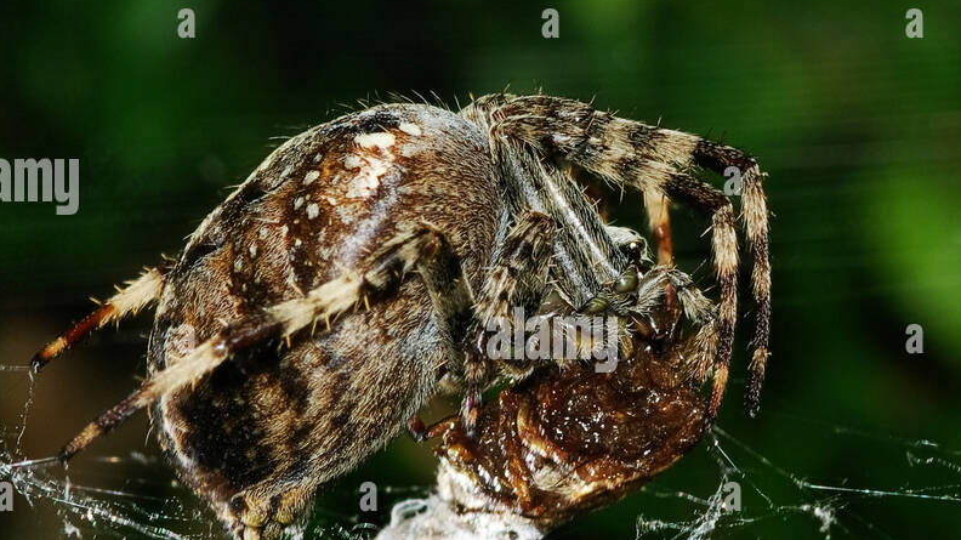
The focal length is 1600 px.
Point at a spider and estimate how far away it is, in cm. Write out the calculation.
Location: (424, 308)
Edge pixels: (38, 364), (763, 251)
Span in pixels = √((763 - 38)² + (364 - 251)²) = 734 px
Real span ≈ 2.0 cm
Depth = focal length · real span / span in pixels = 1600 · 2.0 / 734 = 4.4 cm
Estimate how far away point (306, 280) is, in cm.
4.2
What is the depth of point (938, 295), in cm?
5.5
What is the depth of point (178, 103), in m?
0.06
